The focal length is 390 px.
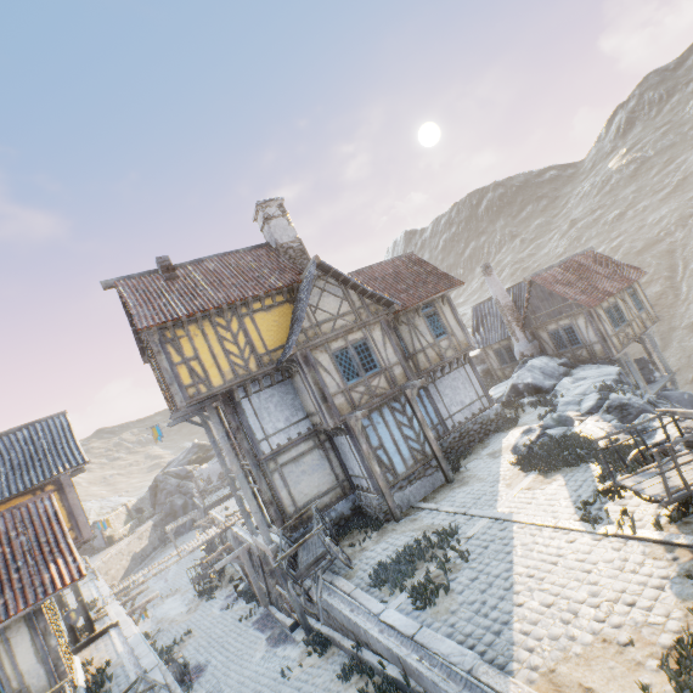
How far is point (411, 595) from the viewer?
920cm

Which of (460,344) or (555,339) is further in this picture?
(555,339)

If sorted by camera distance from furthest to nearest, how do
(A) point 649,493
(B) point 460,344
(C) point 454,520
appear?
(B) point 460,344 > (C) point 454,520 > (A) point 649,493

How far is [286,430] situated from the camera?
15764 mm

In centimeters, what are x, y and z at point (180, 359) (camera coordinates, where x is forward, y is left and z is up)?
(1427, 598, -44)

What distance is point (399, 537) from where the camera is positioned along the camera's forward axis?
1263cm

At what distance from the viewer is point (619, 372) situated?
1735 cm

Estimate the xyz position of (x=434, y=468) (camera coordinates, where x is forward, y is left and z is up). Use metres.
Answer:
(15.31, -3.48, -4.78)

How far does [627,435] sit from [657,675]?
25.1 ft

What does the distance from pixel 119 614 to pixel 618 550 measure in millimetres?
20774

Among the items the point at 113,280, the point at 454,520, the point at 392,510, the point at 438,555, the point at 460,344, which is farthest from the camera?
the point at 460,344

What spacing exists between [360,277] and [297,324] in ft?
20.0

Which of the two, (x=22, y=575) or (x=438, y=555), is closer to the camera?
(x=438, y=555)

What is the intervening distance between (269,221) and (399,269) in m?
6.88

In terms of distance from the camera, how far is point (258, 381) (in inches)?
614

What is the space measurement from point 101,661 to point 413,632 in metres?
13.3

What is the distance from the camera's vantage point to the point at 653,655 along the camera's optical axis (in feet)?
17.8

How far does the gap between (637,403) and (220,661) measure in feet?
65.4

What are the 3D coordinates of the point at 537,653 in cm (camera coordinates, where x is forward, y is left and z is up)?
(636, -312, -498)

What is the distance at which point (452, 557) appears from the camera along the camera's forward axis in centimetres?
1012

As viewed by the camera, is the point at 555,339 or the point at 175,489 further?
the point at 175,489

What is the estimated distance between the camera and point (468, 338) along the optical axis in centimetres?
1866

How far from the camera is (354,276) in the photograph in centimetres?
1941
